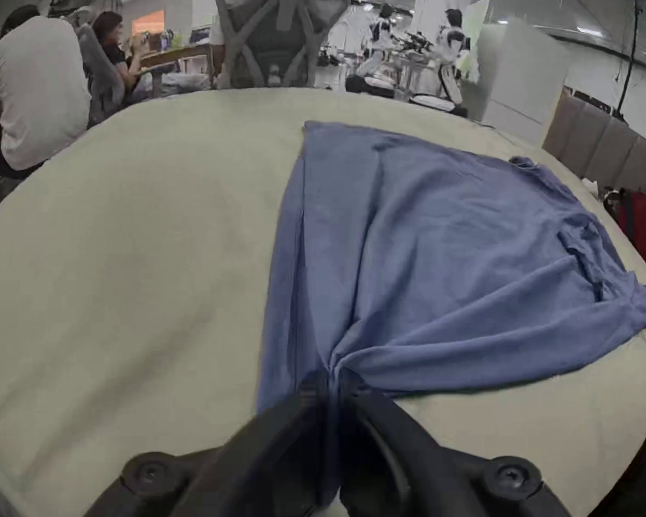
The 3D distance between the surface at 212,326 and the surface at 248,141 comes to 321 mm.
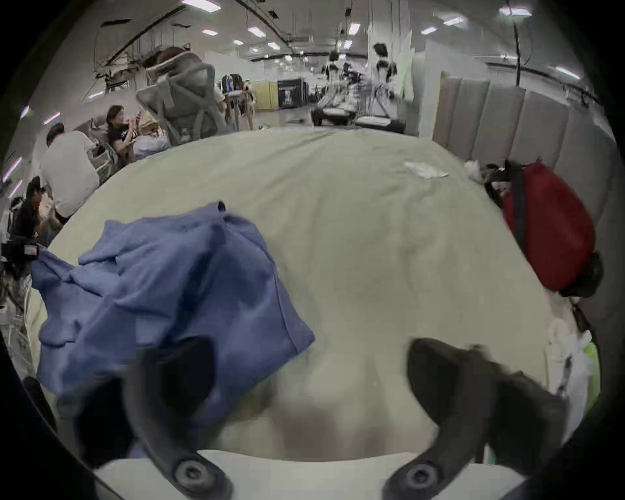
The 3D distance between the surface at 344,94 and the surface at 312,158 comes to 3556 mm.
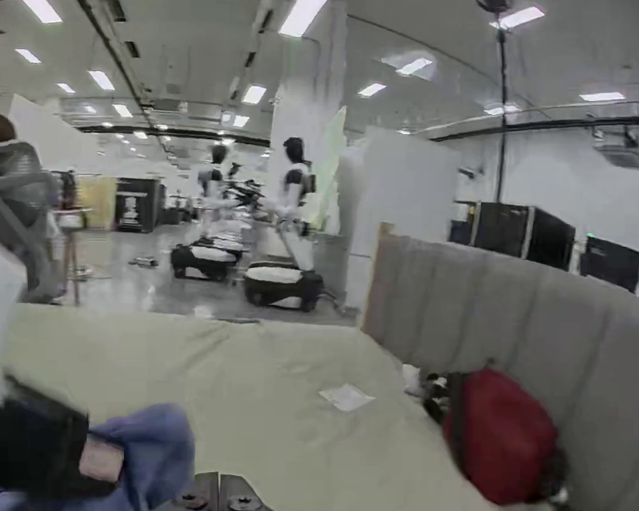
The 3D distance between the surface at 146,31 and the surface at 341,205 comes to 5828 mm.
